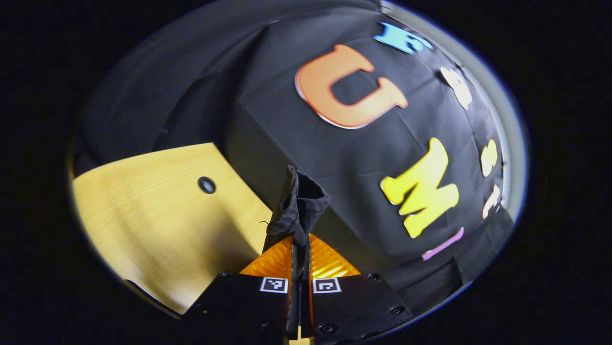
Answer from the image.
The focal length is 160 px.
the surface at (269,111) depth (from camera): 389 mm
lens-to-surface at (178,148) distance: 298 mm
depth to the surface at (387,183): 416 mm
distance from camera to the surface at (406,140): 383 mm
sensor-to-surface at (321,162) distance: 419 mm
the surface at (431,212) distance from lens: 413 mm
